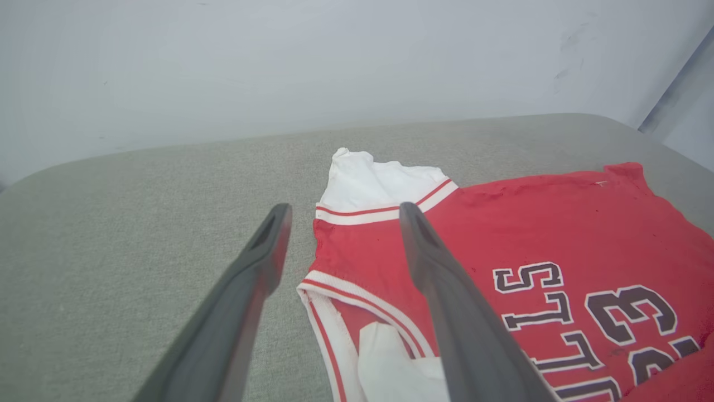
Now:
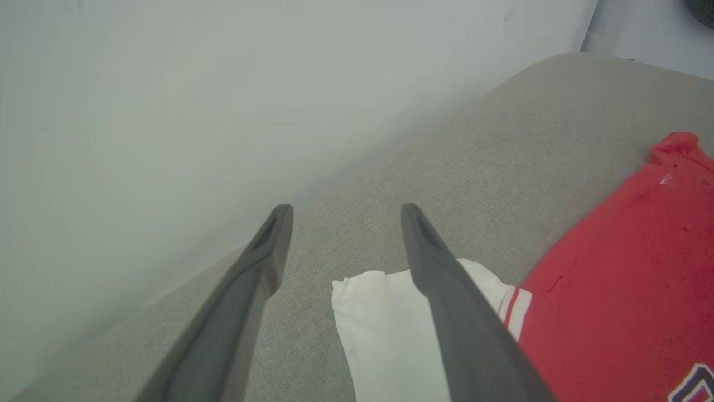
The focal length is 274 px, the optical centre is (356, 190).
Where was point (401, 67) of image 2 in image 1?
[454, 71]
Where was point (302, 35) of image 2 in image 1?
[388, 13]
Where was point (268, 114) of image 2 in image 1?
[342, 60]
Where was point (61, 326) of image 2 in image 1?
[137, 148]
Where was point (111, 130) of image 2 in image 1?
[242, 23]
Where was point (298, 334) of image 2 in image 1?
[306, 167]
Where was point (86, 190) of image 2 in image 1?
[207, 56]
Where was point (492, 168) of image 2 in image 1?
[482, 141]
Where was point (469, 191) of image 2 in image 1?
[457, 146]
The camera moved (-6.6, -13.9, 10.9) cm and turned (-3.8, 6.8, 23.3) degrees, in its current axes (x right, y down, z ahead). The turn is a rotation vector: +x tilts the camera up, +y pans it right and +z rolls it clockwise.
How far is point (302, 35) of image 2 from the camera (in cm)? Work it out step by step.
Same point in image 1: (388, 13)
Lens distortion: small
Without the rotation = (388, 13) rotated by (3.8, -6.8, -23.3) degrees = (277, -7)
Parallax in y = -7 - 35 = -42 px
Pixels from centre = -7 - 190 = -197 px
Depth = (focal length × move down - pixels from centre × move ahead) / parallax = (274 × (-13.9) - (-197) × 10.9) / (-42) = (-3808.6 - (-2147.3)) / (-42) = -1661.3 / (-42) = 39.6 cm
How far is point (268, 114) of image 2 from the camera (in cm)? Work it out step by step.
Same point in image 1: (342, 60)
Lens distortion: small
Without the rotation = (342, 60) rotated by (3.8, -6.8, -23.3) degrees = (251, 58)
Parallax in y = 58 - 114 = -56 px
Pixels from centre = 58 - 190 = -132 px
Depth = (focal length × move down - pixels from centre × move ahead) / parallax = (274 × (-13.9) - (-132) × 10.9) / (-56) = (-3808.6 - (-1438.8)) / (-56) = -2369.8 / (-56) = 42.3 cm
